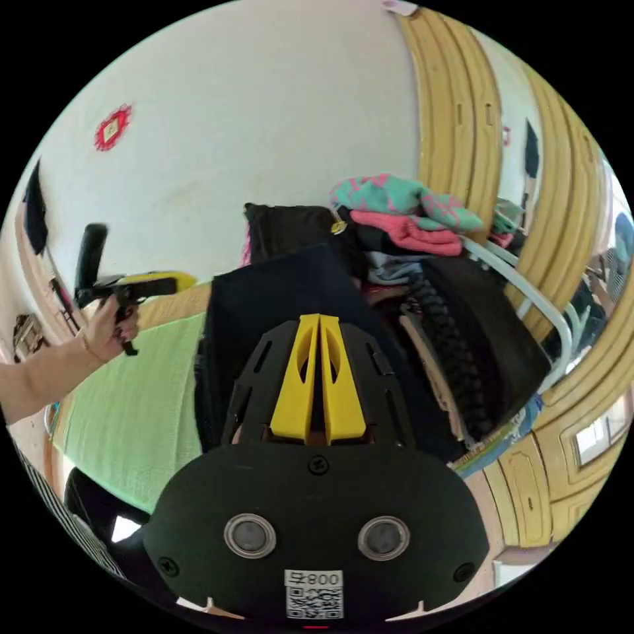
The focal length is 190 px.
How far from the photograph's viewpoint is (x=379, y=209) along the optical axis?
353 millimetres

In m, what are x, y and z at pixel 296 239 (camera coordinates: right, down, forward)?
(-0.051, -0.170, 0.364)

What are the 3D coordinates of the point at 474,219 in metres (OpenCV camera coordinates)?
(0.373, -0.248, 0.320)

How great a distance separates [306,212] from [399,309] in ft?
1.038

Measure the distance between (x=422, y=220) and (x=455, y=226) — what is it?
0.286ft

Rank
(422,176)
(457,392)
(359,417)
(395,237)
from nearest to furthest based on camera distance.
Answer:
(359,417) < (457,392) < (395,237) < (422,176)

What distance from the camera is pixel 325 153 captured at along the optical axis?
0.450 metres

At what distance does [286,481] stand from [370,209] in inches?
18.30

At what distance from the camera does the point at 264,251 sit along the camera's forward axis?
329mm

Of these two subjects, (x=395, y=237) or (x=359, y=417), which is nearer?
(x=359, y=417)

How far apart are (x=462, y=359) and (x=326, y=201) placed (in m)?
0.600

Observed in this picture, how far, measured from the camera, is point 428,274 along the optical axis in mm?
311

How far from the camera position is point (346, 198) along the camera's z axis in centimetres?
41.0

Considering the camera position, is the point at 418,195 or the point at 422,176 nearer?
the point at 418,195

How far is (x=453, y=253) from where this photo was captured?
39.0 cm

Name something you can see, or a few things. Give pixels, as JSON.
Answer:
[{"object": "folded pants", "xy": [277, 298]}, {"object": "white metal rail", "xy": [528, 290]}]

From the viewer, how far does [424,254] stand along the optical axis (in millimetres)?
385

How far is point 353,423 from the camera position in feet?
0.204
